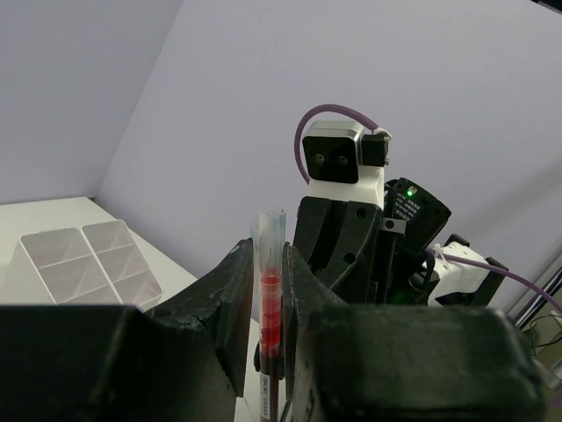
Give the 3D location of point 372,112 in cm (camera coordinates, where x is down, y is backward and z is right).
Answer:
(-21.6, -73.4, 19.6)

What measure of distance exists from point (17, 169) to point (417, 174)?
32.43 inches

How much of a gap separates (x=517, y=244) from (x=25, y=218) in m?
1.010

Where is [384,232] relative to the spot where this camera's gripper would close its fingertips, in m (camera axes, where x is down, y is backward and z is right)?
(-0.004, -0.095, 0.079)

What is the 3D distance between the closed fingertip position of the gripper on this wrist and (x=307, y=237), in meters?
0.088

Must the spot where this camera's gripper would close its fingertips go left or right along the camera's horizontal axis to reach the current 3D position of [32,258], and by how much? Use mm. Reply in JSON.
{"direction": "left", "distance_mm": 351}

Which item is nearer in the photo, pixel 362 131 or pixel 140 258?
pixel 362 131

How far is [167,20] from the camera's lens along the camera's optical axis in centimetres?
80.5

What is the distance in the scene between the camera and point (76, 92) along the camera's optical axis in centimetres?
70.7

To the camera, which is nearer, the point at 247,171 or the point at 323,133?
the point at 323,133

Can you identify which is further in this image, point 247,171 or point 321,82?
point 247,171

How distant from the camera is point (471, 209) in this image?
2.325 ft

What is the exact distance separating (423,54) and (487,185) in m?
0.294

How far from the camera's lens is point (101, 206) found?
954 mm

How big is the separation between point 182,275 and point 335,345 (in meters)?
0.848

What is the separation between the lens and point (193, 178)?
0.868 meters

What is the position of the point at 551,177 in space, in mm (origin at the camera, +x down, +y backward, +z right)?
(-72, -661, 524)

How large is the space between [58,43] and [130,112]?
0.273 metres

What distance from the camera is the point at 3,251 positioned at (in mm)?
601

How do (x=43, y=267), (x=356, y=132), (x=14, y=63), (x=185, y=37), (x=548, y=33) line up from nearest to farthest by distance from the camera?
(x=356, y=132) < (x=43, y=267) < (x=14, y=63) < (x=548, y=33) < (x=185, y=37)

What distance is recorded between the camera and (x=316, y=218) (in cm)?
24.0

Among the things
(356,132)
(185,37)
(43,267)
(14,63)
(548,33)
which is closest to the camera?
(356,132)

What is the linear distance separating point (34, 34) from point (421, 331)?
0.754 meters

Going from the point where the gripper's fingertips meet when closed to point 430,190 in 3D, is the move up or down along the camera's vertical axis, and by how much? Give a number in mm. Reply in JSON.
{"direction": "up", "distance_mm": 67}

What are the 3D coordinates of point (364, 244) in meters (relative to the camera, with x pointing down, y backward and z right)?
(0.019, -0.219, 0.053)

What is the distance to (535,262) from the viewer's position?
0.689 metres

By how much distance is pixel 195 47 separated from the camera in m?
0.821
